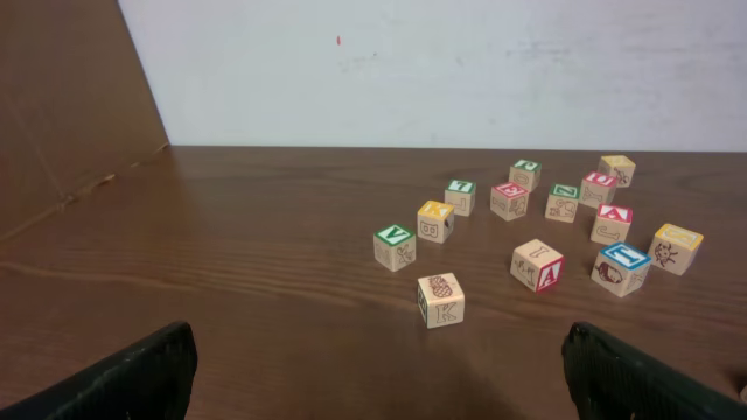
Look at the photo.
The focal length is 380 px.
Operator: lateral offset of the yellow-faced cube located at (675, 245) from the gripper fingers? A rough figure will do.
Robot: 0.26 m right
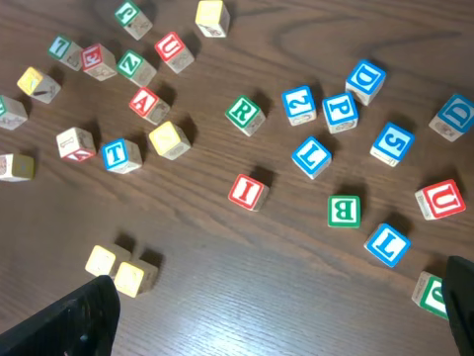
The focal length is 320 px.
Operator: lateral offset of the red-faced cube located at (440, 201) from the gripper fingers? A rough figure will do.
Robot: 0.16 m right
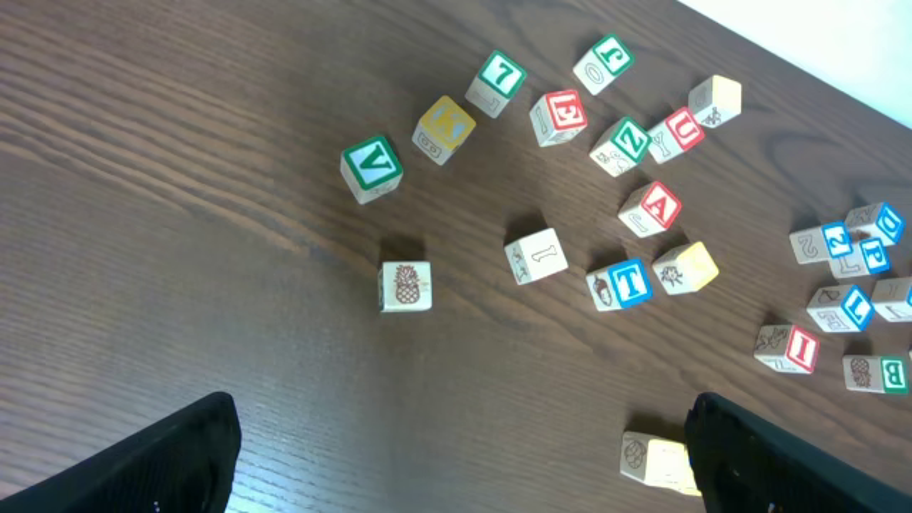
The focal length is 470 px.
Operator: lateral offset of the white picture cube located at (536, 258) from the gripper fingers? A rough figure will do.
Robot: 0.05 m right
